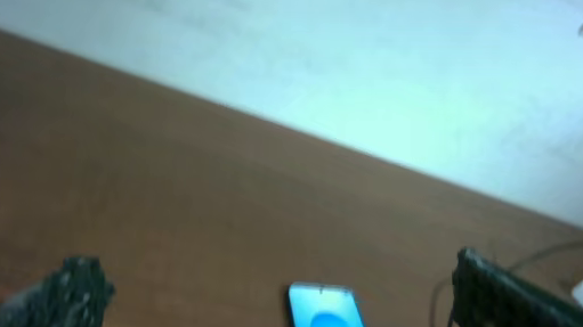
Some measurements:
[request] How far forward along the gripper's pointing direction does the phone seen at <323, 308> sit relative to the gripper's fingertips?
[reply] 0.175 m
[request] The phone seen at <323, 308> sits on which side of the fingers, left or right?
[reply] right
